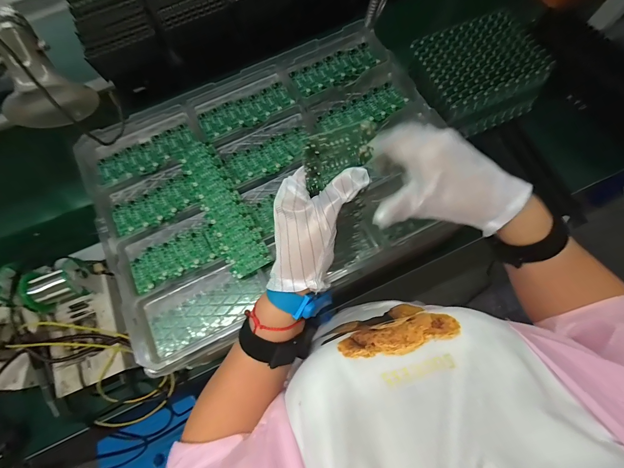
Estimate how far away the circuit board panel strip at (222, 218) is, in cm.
44.2
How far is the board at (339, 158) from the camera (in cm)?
23.4
